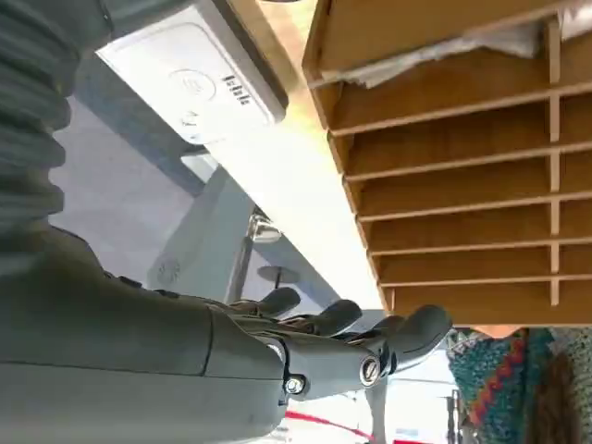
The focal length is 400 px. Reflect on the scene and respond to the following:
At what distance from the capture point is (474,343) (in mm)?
756

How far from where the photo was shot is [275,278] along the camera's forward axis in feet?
9.132

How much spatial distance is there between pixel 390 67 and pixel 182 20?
0.115 m

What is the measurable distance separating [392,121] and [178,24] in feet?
0.417

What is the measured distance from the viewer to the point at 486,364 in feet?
2.383

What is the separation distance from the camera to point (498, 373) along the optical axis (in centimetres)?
70.7

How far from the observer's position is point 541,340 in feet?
2.278

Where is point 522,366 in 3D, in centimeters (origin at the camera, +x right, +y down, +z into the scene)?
(41.3, 26.5, 69.3)

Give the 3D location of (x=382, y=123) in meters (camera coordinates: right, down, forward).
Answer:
(0.040, -0.046, 0.183)

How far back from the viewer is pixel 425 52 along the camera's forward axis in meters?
0.160

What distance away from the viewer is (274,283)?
285.9 centimetres

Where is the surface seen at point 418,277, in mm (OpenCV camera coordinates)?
(74, 33, 235)

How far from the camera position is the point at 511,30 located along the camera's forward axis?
0.156 m

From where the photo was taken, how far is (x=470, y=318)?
0.233m
